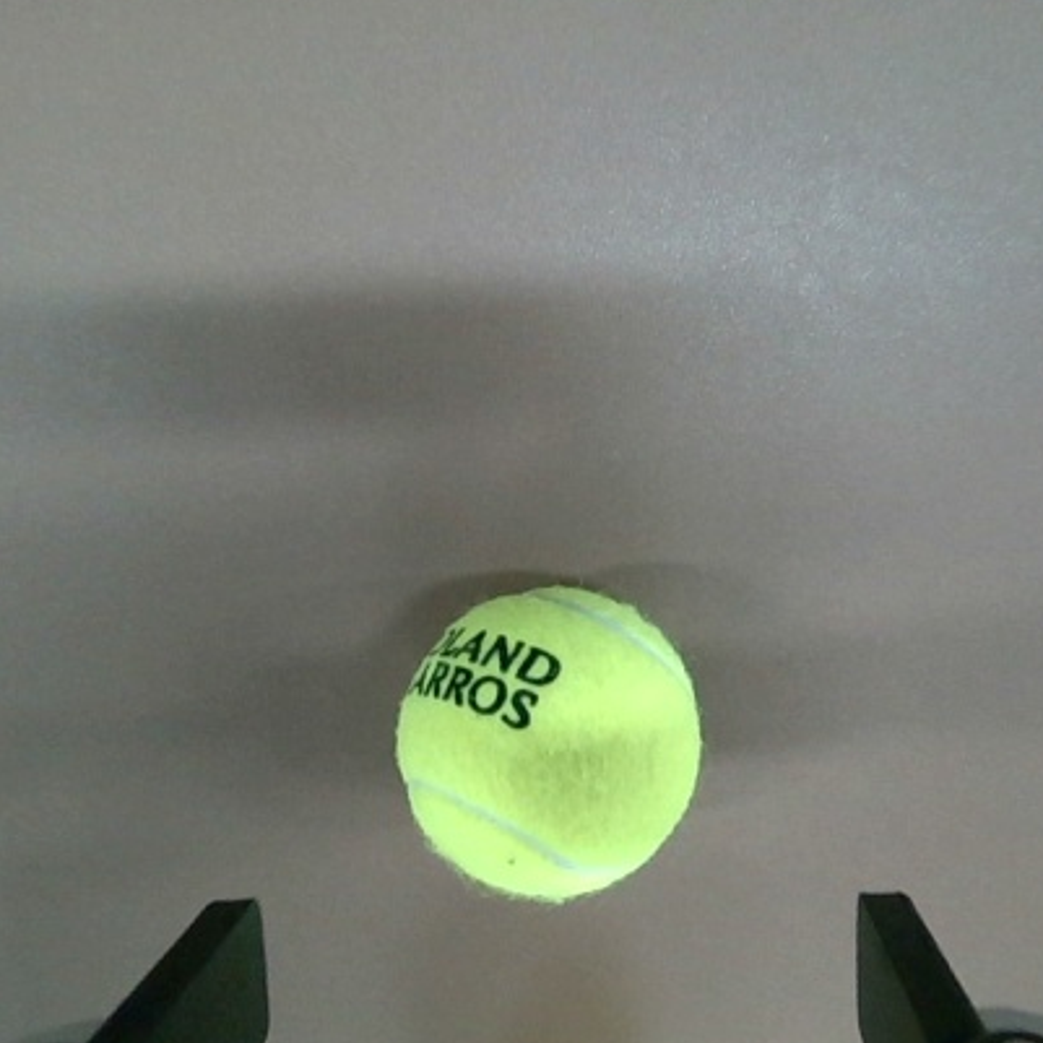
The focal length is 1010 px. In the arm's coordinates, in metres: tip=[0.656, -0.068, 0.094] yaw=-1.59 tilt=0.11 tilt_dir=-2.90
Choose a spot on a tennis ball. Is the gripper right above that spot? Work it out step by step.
Tennis ball: pixel (550, 739)
Where the gripper would land: (566, 802)
Gap right in the picture ≈ -0.003 m
Gap up in the picture ≈ 0.012 m
Picture right, in the arm's axes = (cos(yaw), sin(yaw)) = (cos(-1.59), sin(-1.59)) = (-0.019, -1.000)
Picture up, in the arm's axes = (-sin(yaw), cos(yaw)) = (1.000, -0.019)
Move = gap right × picture right + gap up × picture up = -0.003 × (-0.019, -1.000) + 0.012 × (1.000, -0.019) = (0.012, 0.003) m
Goal = tip + move = (0.656, -0.068) + (0.012, 0.003) = (0.668, -0.065) m
Distance to move = √(0.012² + 0.003²) = 0.012 m
Lined up (within 0.02 m)? 0.012 < 0.02, so yes
